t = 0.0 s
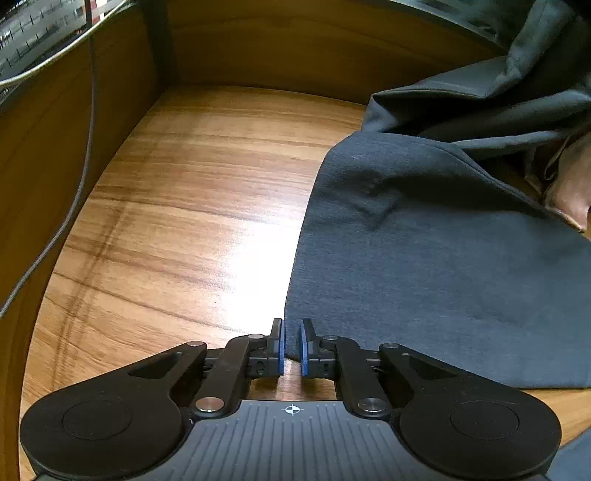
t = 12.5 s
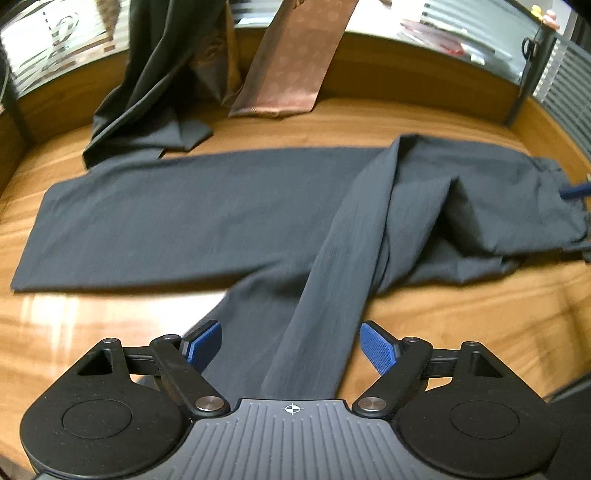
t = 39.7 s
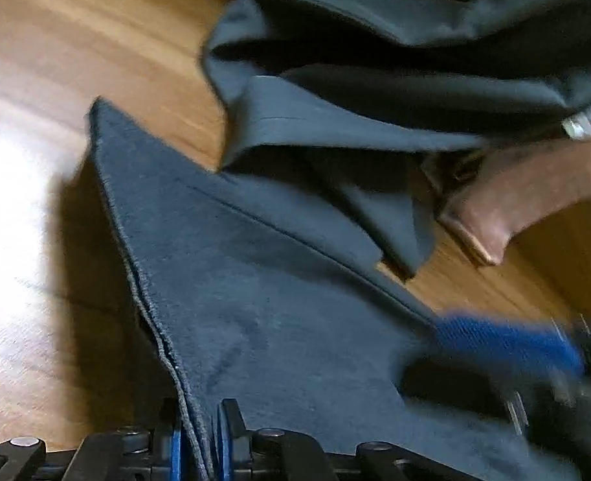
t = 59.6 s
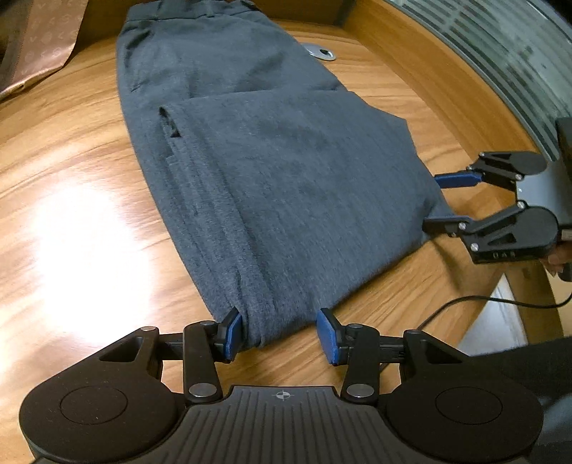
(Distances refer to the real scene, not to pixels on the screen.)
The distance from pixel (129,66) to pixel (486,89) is 50.8 centimetres.
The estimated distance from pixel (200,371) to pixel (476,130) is 49.9 centimetres.
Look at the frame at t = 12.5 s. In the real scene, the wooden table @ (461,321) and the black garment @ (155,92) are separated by 45.9 centimetres, point to point.
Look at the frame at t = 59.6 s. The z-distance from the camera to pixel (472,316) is 21.1 centimetres.
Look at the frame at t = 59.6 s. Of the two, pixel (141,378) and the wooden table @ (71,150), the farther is the wooden table @ (71,150).
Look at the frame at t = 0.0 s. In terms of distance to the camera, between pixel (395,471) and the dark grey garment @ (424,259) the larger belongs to the dark grey garment @ (424,259).
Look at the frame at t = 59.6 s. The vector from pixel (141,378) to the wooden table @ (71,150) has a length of 22.2 centimetres.
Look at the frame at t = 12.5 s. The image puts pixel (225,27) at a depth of 28.2 centimetres.
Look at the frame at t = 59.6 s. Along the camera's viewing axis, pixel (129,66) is 19.6 centimetres out.
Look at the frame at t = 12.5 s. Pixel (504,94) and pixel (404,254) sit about 54.6 centimetres from each other.
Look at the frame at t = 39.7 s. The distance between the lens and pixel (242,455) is 9.7 centimetres.
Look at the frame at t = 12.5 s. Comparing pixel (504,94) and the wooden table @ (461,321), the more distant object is pixel (504,94).
